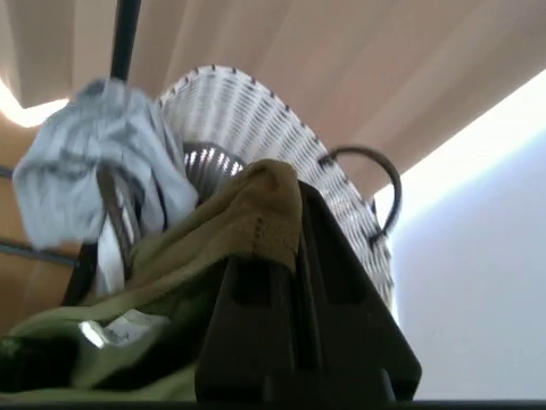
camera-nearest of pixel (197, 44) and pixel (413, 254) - pixel (197, 44)
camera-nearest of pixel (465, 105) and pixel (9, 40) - pixel (9, 40)
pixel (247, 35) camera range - 72.8 cm
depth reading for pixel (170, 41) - 71.4 cm
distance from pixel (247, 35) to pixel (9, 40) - 45.3 cm
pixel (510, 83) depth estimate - 75.9 cm
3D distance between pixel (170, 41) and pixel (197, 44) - 5.4 cm
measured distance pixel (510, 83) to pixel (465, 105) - 8.7 cm
